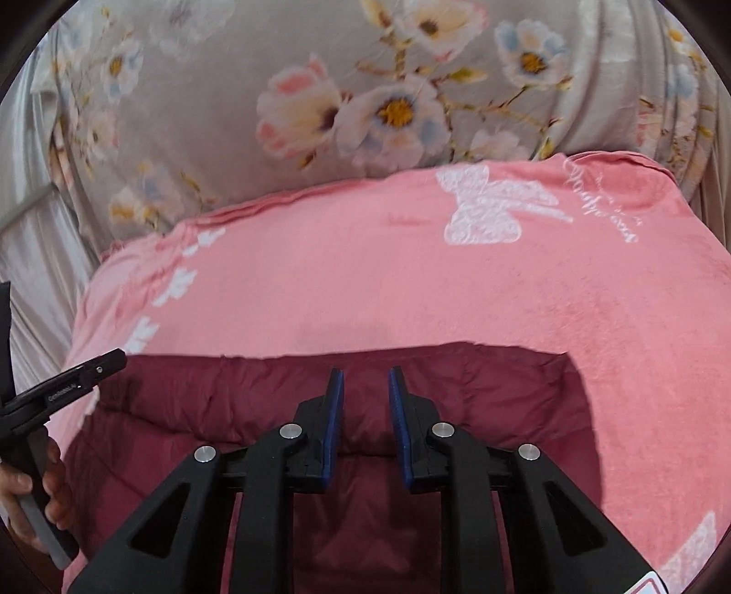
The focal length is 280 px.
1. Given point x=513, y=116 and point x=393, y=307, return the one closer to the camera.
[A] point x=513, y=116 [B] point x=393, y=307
B
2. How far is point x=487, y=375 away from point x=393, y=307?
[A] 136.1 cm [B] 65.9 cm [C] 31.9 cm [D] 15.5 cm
D
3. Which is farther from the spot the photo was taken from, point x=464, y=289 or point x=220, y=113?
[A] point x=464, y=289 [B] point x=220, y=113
B
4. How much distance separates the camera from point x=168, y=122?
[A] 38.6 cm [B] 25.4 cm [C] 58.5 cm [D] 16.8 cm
A
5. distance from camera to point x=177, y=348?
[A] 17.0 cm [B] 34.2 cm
B
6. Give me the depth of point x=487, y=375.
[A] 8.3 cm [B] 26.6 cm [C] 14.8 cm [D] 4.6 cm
C
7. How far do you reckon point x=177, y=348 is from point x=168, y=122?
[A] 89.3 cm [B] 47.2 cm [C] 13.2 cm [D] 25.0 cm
B
